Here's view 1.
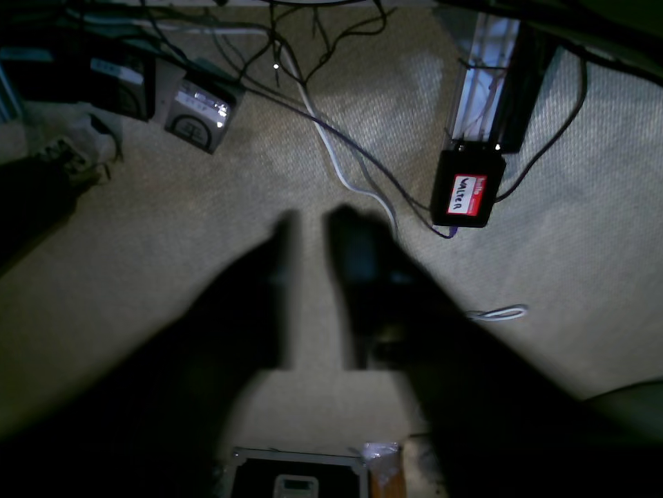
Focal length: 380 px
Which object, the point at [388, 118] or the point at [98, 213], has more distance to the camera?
Of the point at [388, 118] and the point at [98, 213], the more remote from the camera is the point at [98, 213].
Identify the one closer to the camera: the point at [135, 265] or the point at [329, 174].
Out of the point at [135, 265] and the point at [329, 174], closest to the camera is the point at [329, 174].
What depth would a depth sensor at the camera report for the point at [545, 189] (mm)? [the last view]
Looking through the camera, the point at [545, 189] is about 471 millimetres away.
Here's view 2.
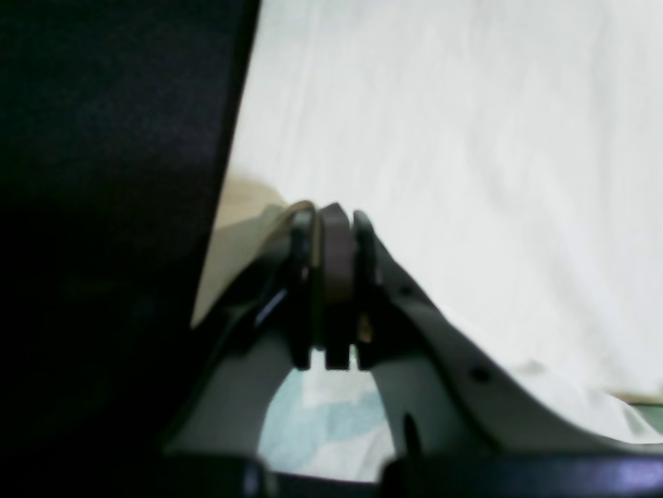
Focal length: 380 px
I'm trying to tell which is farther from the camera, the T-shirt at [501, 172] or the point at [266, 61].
When the T-shirt at [501, 172] and the point at [266, 61] are compared by camera distance, the farther is the T-shirt at [501, 172].
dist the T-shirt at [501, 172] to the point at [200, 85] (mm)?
The direct distance between the T-shirt at [501, 172] and the point at [200, 85] works out to 124 millimetres.
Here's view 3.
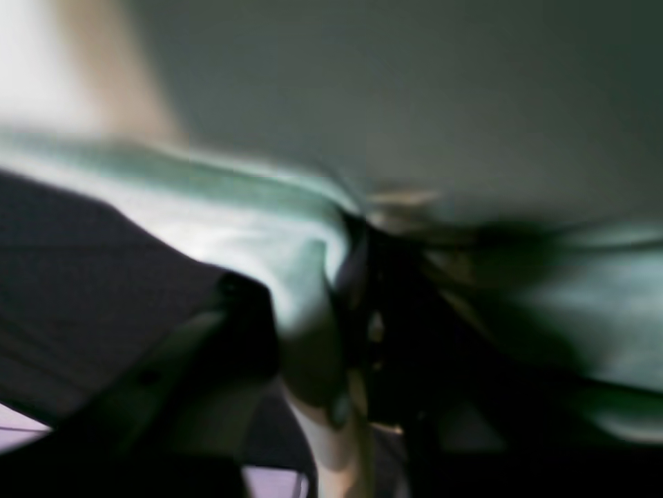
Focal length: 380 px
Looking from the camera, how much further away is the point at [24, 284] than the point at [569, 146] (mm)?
Taking the point at [569, 146] as the reference, the point at [24, 284] is farther away by 95 millimetres.
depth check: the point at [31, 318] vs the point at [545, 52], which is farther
Of the point at [31, 318] and the point at [545, 52], the one sitting further away is the point at [31, 318].
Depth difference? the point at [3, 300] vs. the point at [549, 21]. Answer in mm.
Relative to the camera, the point at [3, 300] is deeper than the point at [549, 21] by 123 millimetres.
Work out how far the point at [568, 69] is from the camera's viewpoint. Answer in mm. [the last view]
The distance between the camera and the point at [568, 69] comes out to 69 millimetres.
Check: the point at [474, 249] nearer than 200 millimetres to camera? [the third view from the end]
no
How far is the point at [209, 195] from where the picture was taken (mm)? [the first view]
The range from the camera to the point at [209, 195] is 513 millimetres.
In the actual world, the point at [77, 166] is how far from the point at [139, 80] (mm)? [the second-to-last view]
The point at [77, 166] and the point at [139, 80] sit about 32 millimetres from each other.
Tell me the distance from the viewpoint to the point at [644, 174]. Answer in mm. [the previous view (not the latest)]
The distance between the lens and the point at [644, 174] is 191 millimetres.
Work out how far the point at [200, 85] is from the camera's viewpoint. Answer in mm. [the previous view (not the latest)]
The range from the camera to the point at [200, 85] is 117 millimetres.
